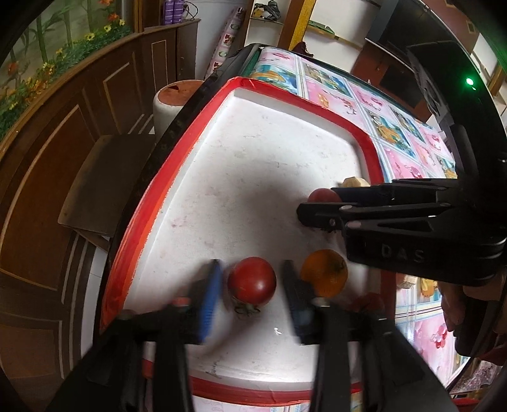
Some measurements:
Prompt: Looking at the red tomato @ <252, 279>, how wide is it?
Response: 2.7 cm

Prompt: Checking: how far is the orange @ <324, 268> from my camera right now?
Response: 11.5 cm

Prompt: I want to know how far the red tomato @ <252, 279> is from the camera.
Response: 10.1 cm

